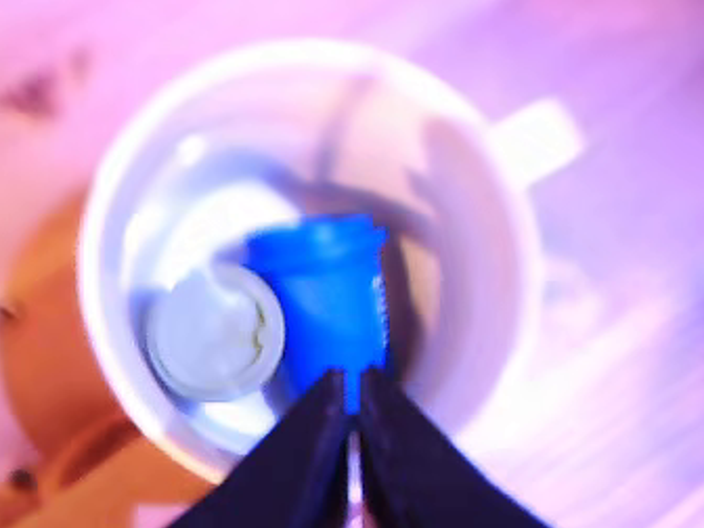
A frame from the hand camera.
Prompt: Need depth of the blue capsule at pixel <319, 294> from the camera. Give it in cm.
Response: In this image, the depth of the blue capsule at pixel <319, 294> is roughly 21.2 centimetres.

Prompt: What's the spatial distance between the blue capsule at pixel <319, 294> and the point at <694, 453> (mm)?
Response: The estimated distance from the point at <694, 453> to the blue capsule at pixel <319, 294> is 118 millimetres.

